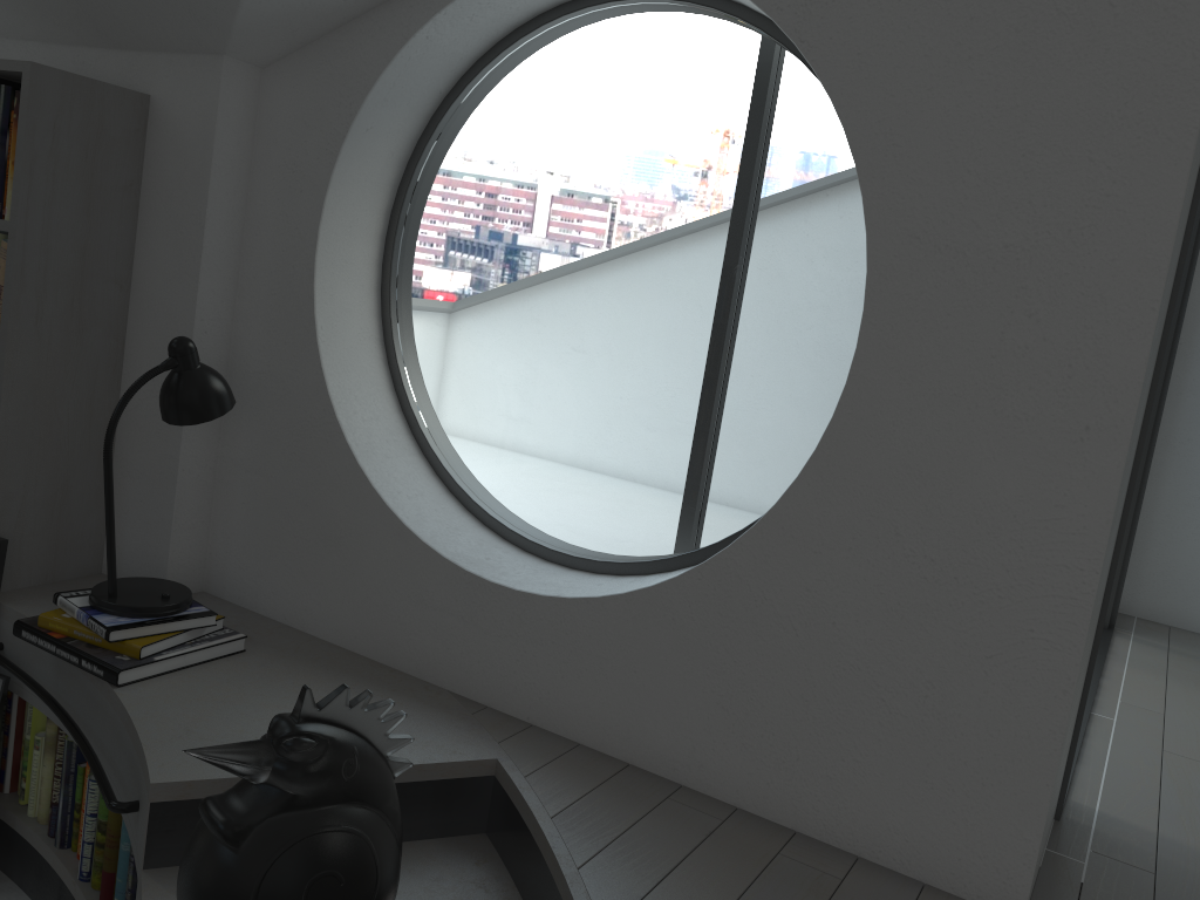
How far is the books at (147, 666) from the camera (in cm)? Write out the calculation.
Opposite edges: (13, 634), (244, 647)
Physical span ~ 56.6 cm
Span in the image = sqrt((244 - 13)**2 + (647 - 634)**2) = 231 px
Focal length ~ 1040 px
Distance = focal length * physical span / span in the image = 1040 * 56.6 / 231 = 254.8 cm
